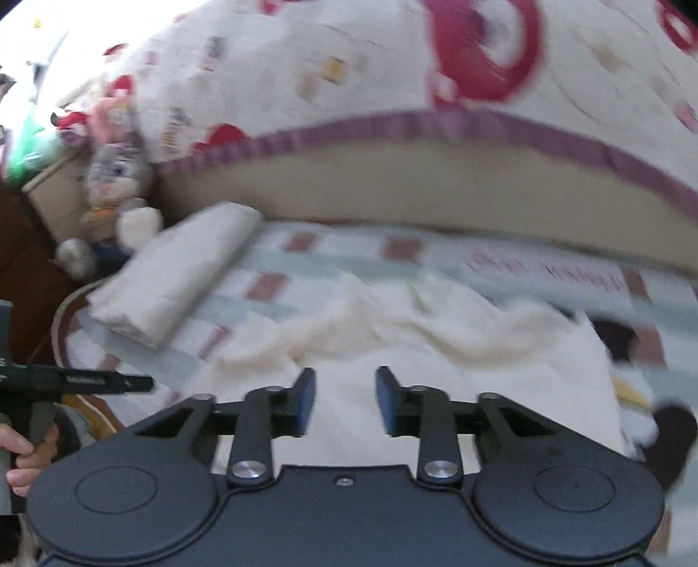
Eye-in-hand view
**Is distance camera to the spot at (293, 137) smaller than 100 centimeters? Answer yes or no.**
Yes.

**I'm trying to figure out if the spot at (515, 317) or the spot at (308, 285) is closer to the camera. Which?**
The spot at (515, 317).

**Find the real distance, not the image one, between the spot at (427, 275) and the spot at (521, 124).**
27.9 centimeters.

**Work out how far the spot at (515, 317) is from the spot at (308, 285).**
31.4 centimeters.

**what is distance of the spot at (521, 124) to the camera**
36.6 centimeters.

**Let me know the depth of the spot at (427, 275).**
50.2 centimeters.

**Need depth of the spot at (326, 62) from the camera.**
38.1 centimeters.

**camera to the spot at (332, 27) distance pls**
34.5 centimeters.

